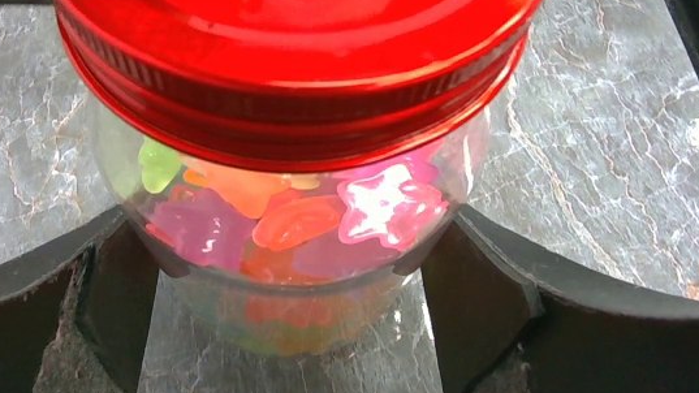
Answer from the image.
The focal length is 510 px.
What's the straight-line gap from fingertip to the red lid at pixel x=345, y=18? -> 10.4 cm.
